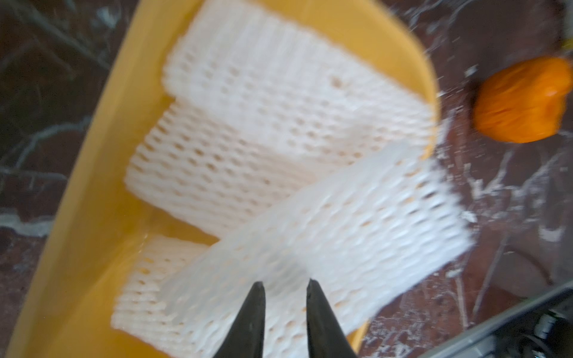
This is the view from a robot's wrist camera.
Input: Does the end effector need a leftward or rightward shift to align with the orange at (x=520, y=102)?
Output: right
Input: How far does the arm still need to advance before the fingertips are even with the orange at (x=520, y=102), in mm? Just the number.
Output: 136
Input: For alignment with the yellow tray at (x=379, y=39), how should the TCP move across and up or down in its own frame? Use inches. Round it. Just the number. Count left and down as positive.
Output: -2, -4
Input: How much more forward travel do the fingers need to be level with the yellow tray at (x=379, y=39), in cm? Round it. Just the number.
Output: 8
